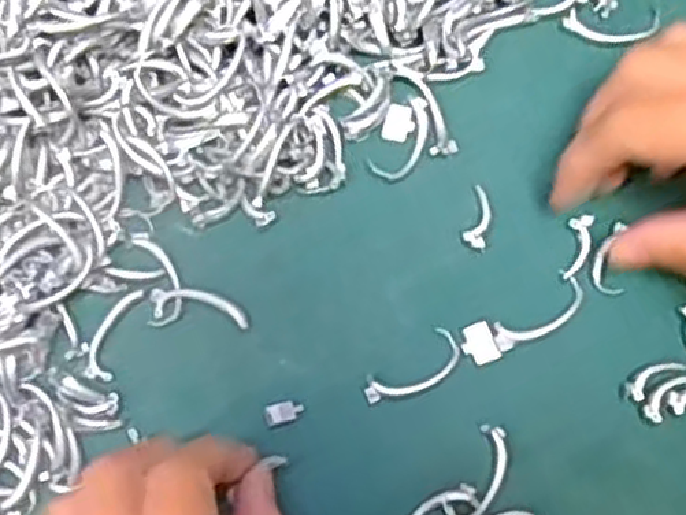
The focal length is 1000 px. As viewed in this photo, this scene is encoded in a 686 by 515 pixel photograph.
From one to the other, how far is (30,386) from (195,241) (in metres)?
0.066

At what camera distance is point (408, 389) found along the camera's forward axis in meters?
0.302

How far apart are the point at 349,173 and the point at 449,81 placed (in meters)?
0.045

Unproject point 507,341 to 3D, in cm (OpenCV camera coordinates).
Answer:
(5.0, 2.6, 30.5)

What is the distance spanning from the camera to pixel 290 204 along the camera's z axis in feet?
1.030

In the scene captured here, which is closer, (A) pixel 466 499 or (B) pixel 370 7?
(A) pixel 466 499

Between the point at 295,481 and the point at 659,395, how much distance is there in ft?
0.366

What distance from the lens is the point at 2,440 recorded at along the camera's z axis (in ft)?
0.961

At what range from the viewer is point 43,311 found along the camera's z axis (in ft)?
0.984

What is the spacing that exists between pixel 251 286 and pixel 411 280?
0.050 m

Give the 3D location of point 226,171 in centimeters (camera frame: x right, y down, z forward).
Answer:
(-3.7, -2.7, 31.4)

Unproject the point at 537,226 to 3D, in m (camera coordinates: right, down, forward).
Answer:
(0.061, -0.010, 0.314)

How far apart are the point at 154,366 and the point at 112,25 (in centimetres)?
10.8

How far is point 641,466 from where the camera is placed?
298 mm

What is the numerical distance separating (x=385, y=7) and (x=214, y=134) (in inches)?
2.77

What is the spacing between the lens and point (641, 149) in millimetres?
268

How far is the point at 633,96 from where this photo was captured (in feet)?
0.904

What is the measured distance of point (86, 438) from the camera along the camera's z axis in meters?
0.296

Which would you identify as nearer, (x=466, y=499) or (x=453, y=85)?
(x=466, y=499)

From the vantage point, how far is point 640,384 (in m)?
0.300
